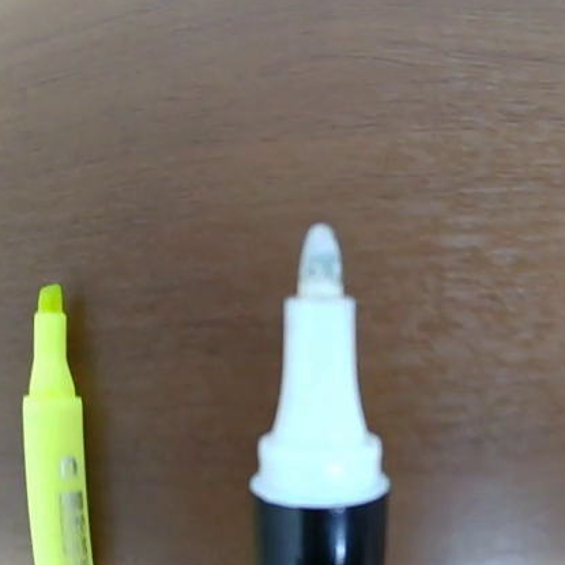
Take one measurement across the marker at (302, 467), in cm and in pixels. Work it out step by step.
Actual size: about 1.3 cm
Opposite edges: (259, 467), (380, 467)
Size in the image = 380 - 259 = 121 px
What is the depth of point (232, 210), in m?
0.131
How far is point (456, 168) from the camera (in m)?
0.130
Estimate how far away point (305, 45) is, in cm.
13.4
